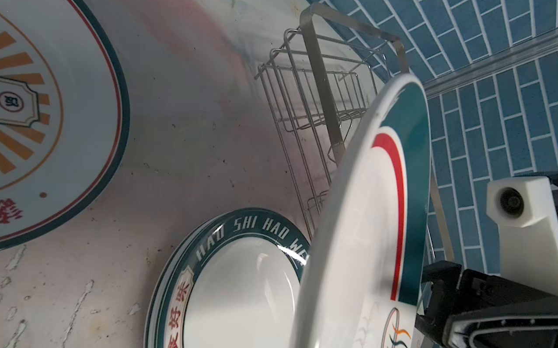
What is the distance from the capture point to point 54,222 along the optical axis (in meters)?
0.170

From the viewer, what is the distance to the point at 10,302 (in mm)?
178

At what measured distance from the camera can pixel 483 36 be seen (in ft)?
2.258

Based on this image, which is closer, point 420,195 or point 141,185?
point 420,195

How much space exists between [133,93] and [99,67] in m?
0.055

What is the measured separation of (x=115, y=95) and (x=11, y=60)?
2.12 inches

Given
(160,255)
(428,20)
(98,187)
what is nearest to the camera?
(98,187)

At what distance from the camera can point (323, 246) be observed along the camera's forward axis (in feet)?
0.239

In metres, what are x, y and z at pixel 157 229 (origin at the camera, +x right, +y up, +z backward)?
(-0.106, -0.047, -0.255)

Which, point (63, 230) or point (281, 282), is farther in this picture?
point (281, 282)

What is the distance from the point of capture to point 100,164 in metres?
0.198

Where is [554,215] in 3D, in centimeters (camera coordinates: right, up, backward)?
(17.3, -2.4, -17.8)

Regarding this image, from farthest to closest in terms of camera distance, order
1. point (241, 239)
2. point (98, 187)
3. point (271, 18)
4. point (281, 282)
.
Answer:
1. point (271, 18)
2. point (281, 282)
3. point (241, 239)
4. point (98, 187)

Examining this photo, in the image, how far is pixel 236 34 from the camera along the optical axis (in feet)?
1.261

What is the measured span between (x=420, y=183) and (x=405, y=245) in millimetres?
41

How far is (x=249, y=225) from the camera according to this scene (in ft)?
0.932

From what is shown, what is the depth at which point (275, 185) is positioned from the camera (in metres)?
0.378

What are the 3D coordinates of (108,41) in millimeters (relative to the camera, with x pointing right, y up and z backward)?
(-118, 85, -217)

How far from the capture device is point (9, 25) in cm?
18.8

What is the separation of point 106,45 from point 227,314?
0.754 ft

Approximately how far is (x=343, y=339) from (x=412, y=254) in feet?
0.300
